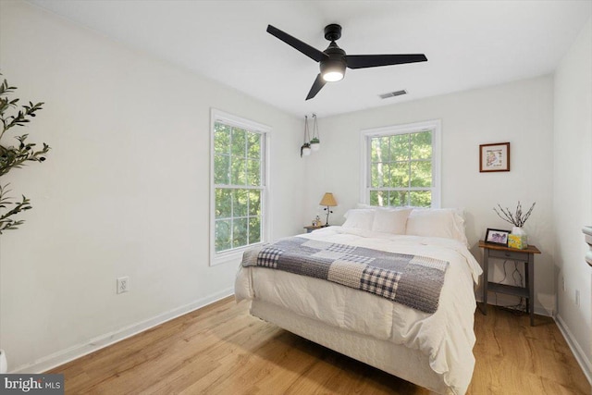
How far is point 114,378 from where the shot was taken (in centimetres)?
180

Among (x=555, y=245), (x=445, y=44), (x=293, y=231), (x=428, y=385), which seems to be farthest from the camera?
(x=293, y=231)

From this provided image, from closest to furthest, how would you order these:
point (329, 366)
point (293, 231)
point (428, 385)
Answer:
1. point (428, 385)
2. point (329, 366)
3. point (293, 231)

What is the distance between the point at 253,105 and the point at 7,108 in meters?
2.35

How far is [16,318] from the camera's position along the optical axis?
178 cm

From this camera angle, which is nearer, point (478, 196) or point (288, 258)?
point (288, 258)

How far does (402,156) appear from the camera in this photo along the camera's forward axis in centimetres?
379

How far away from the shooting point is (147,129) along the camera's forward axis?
8.14 ft

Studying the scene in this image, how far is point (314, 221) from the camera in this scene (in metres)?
4.25

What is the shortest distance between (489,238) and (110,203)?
147 inches

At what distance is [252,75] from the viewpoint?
2.89 metres

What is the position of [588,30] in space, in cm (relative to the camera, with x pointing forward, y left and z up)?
(194, -210, 120)

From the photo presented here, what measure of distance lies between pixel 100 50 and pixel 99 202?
122 centimetres

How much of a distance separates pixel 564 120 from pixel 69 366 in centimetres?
450

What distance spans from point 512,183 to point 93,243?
4.13m

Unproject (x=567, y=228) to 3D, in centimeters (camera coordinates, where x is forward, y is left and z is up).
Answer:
(233, -234, -26)

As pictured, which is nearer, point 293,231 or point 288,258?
point 288,258

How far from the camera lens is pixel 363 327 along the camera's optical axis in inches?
65.3

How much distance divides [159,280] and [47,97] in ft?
5.60

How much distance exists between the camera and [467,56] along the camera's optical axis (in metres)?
2.47

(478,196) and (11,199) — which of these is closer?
(11,199)

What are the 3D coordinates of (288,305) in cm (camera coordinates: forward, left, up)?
(201, 6, -81)

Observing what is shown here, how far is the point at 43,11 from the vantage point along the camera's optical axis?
6.16 feet
